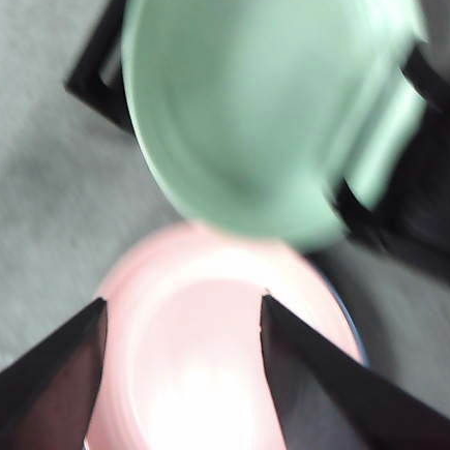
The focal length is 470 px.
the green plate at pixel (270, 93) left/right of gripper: Right
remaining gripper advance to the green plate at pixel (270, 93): 194 mm
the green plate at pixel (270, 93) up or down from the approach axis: Up
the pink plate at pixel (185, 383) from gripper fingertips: 241 mm
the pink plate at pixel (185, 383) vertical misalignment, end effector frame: Down: 176 mm
